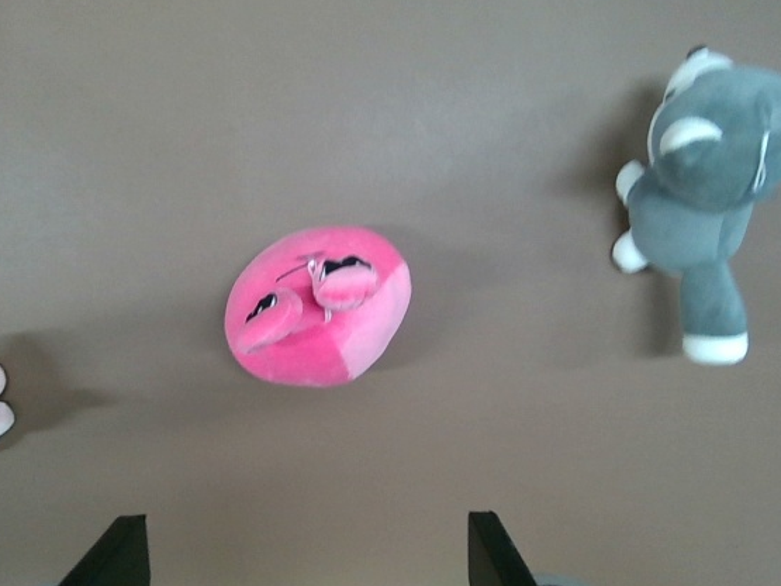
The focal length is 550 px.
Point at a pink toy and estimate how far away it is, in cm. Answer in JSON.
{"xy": [317, 306], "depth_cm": 45.4}
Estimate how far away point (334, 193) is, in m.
0.583
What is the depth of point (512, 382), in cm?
62.0
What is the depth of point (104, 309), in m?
0.619
